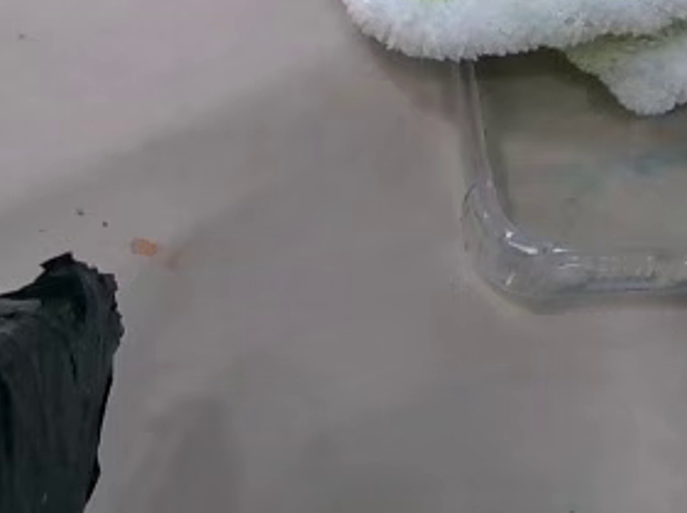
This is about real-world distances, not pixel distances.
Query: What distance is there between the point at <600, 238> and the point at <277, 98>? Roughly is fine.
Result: 2 inches
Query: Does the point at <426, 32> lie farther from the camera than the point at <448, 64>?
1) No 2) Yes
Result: 1)
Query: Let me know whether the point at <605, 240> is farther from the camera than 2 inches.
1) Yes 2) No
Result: 1)
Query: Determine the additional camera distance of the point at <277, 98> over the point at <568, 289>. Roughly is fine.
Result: 1 inch
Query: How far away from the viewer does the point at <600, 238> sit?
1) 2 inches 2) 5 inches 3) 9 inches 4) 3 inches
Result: 2)
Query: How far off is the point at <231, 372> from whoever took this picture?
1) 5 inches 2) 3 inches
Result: 1)
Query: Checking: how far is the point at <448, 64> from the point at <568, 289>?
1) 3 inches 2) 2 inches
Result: 2)
